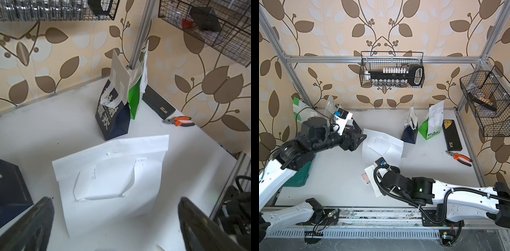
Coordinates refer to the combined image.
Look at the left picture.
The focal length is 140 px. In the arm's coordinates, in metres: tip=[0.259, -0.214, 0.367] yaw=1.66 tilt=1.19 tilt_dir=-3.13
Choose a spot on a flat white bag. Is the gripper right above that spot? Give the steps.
Flat white bag: at (110, 173)
Spot straight below the gripper: (88, 241)
Gap right in the image ≈ 0.024 m
Gap up in the image ≈ 0.094 m
Image right, in the arm's axes = (cos(yaw), sin(yaw)) = (cos(1.66), sin(1.66)) = (-0.089, 0.996)
Image up, in the arm's axes = (-sin(yaw), cos(yaw)) = (-0.996, -0.089)
Move = gap right × image right + gap up × image up = 0.024 × (-0.089, 0.996) + 0.094 × (-0.996, -0.089) = (-0.096, 0.016) m
New position = tip + move = (0.259, -0.214) + (-0.096, 0.016) = (0.163, -0.198) m
Length of the move = √((-0.096)² + 0.016²) = 0.097 m
Lined up (within 0.02 m)? 0.097 ≥ 0.02, so no
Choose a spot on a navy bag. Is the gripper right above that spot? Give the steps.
Navy bag: at (113, 117)
Spot straight below the gripper: (88, 241)
Gap right in the image ≈ 0.036 m
Gap up in the image ≈ 0.288 m
Image right, in the arm's axes = (cos(yaw), sin(yaw)) = (cos(1.66), sin(1.66)) = (-0.089, 0.996)
Image up, in the arm's axes = (-sin(yaw), cos(yaw)) = (-0.996, -0.089)
Move = gap right × image right + gap up × image up = 0.036 × (-0.089, 0.996) + 0.288 × (-0.996, -0.089) = (-0.290, 0.010) m
New position = tip + move = (0.259, -0.214) + (-0.290, 0.010) = (-0.031, -0.204) m
Length of the move = √((-0.290)² + 0.010²) = 0.290 m
Lined up (within 0.02 m)? 0.290 ≥ 0.02, so no
